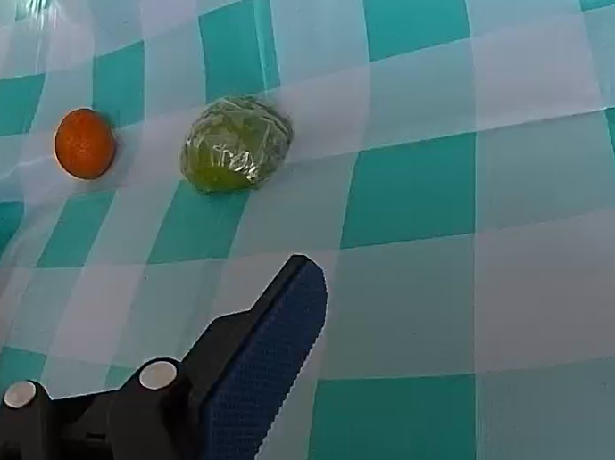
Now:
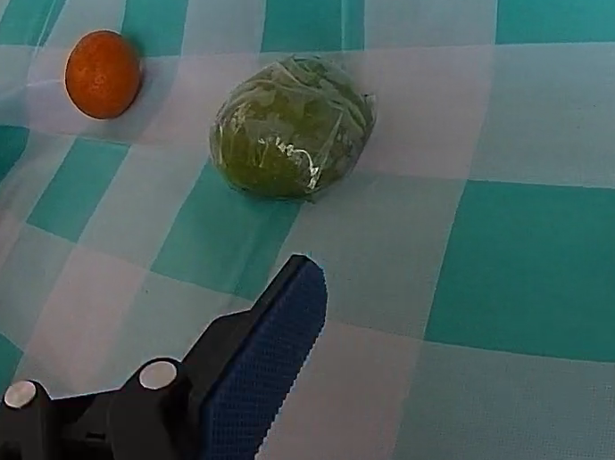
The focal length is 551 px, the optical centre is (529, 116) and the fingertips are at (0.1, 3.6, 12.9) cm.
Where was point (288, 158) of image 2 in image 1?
[236, 158]
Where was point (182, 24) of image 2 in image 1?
[142, 96]
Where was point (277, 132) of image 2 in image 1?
[227, 140]
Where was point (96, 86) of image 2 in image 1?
[83, 150]
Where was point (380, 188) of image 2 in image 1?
[301, 171]
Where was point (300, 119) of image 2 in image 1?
[241, 130]
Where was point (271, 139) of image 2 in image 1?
[224, 146]
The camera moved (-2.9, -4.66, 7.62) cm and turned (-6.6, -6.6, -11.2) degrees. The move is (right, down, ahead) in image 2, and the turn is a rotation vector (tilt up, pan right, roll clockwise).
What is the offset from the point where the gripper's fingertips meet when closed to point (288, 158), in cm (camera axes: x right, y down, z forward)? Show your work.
In image 1: (236, 158)
Lens distortion: large, but it mostly cancels out here
With the camera's turn undone = (236, 158) rotated by (6.6, 6.6, 11.2) degrees = (315, 45)
Parallax in y = 45 − 158 = -113 px
Pixels from centre = 45 − 116 = -71 px
Depth = (focal length × move down − pixels from centre × move ahead) / parallax = (551 × (-4.66) − (-71) × 7.62) / (-113) = (-2567.66 − (-541.02)) / (-113) = -2026.64 / (-113) = 17.9 cm
Right of the camera ≈ -8.5 cm
Down from the camera ≈ 1.5 cm
From the fingertips = (right, down, depth) − fingertips = (-8.5, 1.5, 17.9) − (0.1, 3.6, 12.9) = (-8.6, -2.1, 5.0) cm
Would closing now pinch that exact spot? no
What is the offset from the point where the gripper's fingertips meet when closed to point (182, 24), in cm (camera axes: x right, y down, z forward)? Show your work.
In image 1: (142, 96)
Lens distortion: too large to triangulate
Depth ≈ 24.4 cm
Right of the camera ≈ -18.2 cm
Down from the camera ≈ -4.8 cm
From the fingertips = (right, down, depth) − fingertips = (-18.2, -4.8, 24.4) − (0.1, 3.6, 12.9) = (-18.3, -8.4, 11.5) cm
Would closing now pinch that exact spot? no
